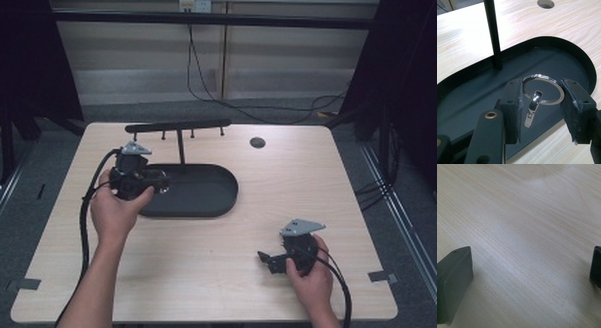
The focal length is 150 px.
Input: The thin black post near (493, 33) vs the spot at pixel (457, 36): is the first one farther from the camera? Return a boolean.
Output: false
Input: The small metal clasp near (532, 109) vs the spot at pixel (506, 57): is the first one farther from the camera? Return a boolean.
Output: false
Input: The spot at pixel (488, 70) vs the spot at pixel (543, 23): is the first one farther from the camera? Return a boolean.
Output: false
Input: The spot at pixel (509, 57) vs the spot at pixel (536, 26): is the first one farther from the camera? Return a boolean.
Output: false
